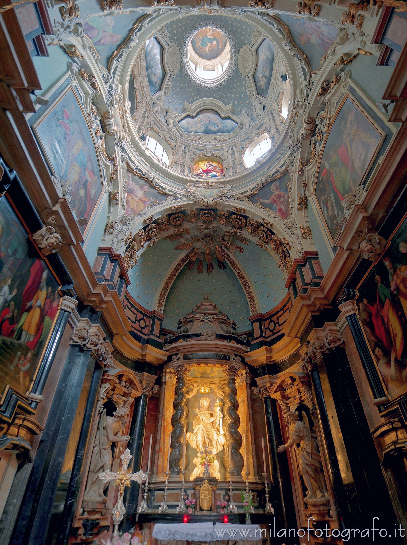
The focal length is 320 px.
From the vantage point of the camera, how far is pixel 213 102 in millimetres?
16625

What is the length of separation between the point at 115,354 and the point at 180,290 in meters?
4.83

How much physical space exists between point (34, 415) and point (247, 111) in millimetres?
15549

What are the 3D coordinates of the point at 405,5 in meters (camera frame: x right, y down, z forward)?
(2.20, -2.91, 3.46)

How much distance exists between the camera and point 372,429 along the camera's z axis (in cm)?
602

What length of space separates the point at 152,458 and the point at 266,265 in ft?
26.5

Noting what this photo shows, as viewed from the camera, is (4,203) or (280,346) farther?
(280,346)

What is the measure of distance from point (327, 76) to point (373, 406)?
26.9ft

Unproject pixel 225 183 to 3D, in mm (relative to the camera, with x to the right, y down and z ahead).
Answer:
(937, -3745, 13359)

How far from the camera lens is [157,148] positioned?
14.4m

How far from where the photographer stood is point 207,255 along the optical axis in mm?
14383

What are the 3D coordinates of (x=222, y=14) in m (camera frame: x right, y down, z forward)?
(0.81, -10.93, 13.45)

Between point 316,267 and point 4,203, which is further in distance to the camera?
point 316,267

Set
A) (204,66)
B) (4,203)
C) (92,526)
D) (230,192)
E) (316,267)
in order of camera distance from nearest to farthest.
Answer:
(4,203) → (92,526) → (316,267) → (230,192) → (204,66)

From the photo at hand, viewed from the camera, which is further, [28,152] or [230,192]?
[230,192]

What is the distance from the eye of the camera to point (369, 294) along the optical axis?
21.8 ft

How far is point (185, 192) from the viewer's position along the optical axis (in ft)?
42.0

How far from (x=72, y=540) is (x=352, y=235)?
8878 millimetres

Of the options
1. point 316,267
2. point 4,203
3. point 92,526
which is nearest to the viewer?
point 4,203

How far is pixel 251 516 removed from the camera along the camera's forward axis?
868 centimetres

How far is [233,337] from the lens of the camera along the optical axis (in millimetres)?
12578

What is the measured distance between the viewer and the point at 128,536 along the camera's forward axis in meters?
6.21

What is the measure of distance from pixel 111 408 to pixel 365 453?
690cm
